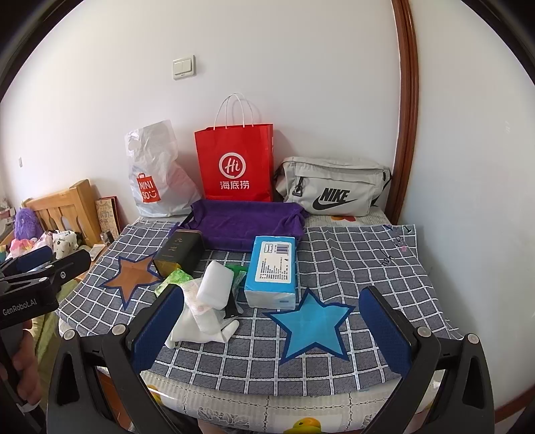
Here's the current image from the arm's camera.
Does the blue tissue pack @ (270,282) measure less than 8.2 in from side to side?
Yes
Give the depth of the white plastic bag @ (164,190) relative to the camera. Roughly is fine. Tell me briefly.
23 in or so.
